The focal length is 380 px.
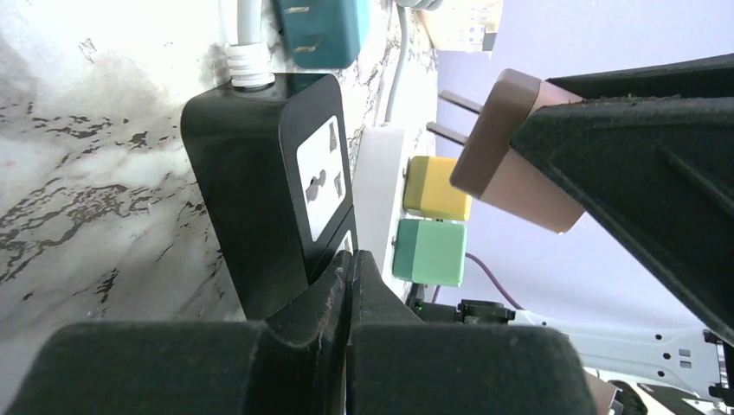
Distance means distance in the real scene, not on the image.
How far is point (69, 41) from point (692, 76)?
164mm

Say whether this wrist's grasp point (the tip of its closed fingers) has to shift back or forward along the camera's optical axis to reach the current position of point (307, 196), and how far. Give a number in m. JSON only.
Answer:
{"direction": "back", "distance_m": 0.032}

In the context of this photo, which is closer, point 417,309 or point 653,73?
point 653,73

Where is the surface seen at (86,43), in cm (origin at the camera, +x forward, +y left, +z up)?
(7.7, 5.9, 3.5)

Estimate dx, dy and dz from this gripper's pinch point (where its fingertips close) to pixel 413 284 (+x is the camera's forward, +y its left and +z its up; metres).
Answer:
(0.418, -0.072, -0.091)

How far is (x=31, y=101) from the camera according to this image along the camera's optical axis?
0.069 metres

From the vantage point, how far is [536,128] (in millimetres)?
105

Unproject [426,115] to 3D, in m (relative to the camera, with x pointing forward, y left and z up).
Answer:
(0.533, -0.079, 0.137)

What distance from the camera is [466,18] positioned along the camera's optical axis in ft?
1.348

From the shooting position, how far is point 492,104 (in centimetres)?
11.4

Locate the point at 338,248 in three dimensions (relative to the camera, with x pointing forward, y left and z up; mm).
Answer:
(148, 13, -15)

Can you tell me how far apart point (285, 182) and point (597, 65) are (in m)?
0.657

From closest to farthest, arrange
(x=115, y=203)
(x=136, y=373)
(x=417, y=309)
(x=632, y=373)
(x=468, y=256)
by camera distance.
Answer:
(x=136, y=373), (x=115, y=203), (x=632, y=373), (x=417, y=309), (x=468, y=256)

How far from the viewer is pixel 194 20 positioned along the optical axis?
105 millimetres

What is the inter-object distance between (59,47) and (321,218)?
0.079 metres

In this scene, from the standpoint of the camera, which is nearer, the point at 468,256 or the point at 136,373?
the point at 136,373

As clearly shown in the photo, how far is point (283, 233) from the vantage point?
0.373 feet

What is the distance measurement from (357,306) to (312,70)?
12.2cm

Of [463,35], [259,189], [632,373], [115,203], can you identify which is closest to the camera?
[115,203]

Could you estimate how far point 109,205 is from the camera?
0.086 meters

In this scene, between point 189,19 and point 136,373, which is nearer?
point 136,373

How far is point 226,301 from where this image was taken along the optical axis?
0.432 feet

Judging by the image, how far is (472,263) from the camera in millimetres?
813

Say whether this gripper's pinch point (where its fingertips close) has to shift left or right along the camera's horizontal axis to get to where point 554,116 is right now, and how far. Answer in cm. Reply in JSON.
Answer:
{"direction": "right", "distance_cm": 5.8}

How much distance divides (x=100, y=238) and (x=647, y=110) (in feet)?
0.441

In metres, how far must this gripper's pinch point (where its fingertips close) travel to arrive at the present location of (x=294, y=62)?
0.088
